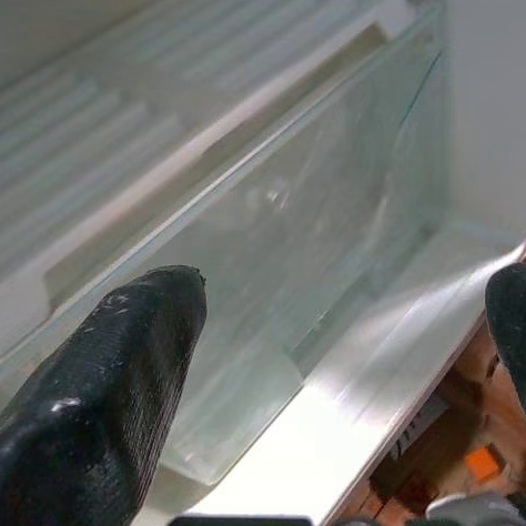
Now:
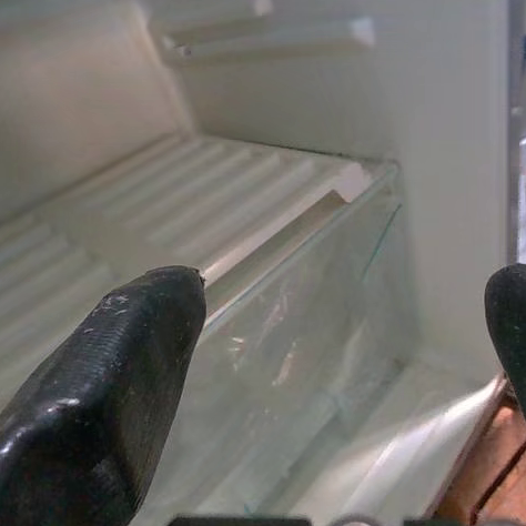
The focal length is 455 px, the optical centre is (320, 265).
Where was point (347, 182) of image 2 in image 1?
[389, 17]
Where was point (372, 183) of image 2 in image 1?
[414, 21]
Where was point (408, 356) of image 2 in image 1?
[436, 223]
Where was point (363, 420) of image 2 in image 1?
[390, 281]
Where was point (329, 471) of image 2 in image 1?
[357, 325]
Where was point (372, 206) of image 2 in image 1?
[412, 51]
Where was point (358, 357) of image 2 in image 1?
[389, 219]
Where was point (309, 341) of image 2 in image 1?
[342, 195]
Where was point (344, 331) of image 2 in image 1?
[377, 189]
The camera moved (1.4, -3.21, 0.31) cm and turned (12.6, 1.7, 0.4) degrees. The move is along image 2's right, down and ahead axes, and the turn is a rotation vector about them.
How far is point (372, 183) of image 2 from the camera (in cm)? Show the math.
Match in image 1: (414, 21)
Lens distortion: small
Corrected for the turn = (414, 21) rotated by (-12.6, -1.7, -0.4) degrees = (391, 138)
Shift in y = 138 - 183 = -45 px
Pixels from centre = 138 - 265 = -127 px
Depth = (focal length * move down - pixels from centre * move ahead) / shift = (455 * (-3.21) - (-127) * 0.31) / (-45) = (-1460.55 - (-39.37)) / (-45) = -1421.18 / (-45) = 31.6 cm
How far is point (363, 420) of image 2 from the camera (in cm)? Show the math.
Match in image 1: (390, 281)
Lens distortion: small
Corrected for the turn = (390, 281) rotated by (-12.6, -1.7, -0.4) degrees = (379, 383)
Shift in y = 383 - 420 = -37 px
Pixels from centre = 383 - 265 = 118 px
Depth = (focal length * move down - pixels from centre * move ahead) / shift = (455 * (-3.21) - 118 * 0.31) / (-37) = (-1460.55 - 36.58) / (-37) = -1497.13 / (-37) = 40.5 cm
